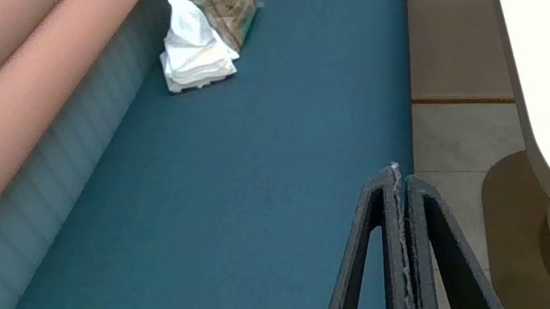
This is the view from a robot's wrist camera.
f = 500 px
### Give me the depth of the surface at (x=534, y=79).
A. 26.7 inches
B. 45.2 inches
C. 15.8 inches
C

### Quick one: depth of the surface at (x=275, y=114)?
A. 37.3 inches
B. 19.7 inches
A

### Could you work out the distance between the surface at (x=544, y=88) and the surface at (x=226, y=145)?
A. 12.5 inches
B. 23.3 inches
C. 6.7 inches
B

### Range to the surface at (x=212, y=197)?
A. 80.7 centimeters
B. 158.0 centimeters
A

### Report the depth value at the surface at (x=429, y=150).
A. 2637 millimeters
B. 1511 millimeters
B

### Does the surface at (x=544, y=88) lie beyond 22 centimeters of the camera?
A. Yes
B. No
A

